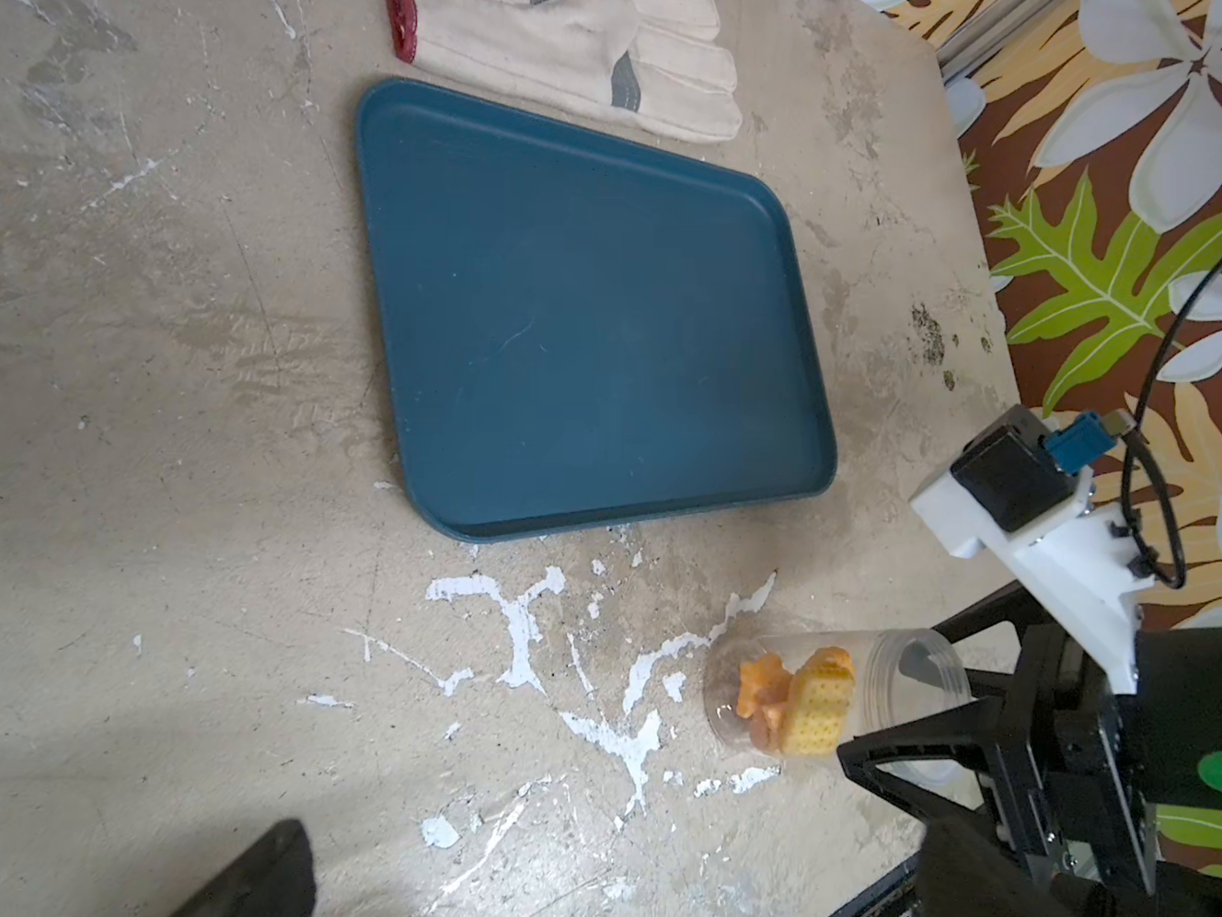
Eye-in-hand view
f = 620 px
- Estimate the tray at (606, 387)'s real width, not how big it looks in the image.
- Just about 0.220 metres.
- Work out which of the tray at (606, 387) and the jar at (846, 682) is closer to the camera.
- The jar, it seems.
